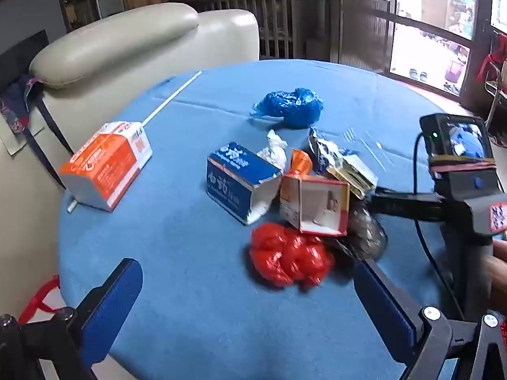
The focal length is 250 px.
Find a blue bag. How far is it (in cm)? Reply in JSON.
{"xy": [289, 107], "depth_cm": 38.4}
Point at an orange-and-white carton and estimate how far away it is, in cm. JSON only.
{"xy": [108, 165], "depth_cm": 30.1}
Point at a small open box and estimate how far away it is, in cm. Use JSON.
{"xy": [317, 205], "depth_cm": 21.1}
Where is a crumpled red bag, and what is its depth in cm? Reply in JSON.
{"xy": [287, 257], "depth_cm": 20.7}
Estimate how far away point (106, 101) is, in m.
0.534
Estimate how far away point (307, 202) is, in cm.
21.2
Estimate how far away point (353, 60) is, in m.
1.709
